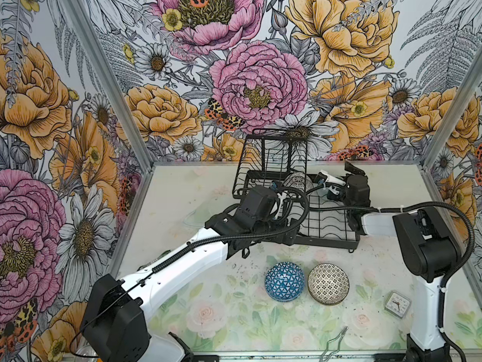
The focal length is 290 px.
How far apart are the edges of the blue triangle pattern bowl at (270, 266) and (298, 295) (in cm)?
11.6
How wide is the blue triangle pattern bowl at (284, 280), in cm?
11.9
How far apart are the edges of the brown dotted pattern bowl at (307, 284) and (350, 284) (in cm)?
12.2
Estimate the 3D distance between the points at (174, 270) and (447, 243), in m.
0.52
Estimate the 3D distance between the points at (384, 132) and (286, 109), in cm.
41.0
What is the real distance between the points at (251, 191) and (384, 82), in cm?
68.7
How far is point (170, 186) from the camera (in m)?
1.17
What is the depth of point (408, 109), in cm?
108.8
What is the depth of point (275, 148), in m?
1.21
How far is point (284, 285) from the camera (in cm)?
88.2
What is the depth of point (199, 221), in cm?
105.8
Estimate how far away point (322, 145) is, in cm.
121.4
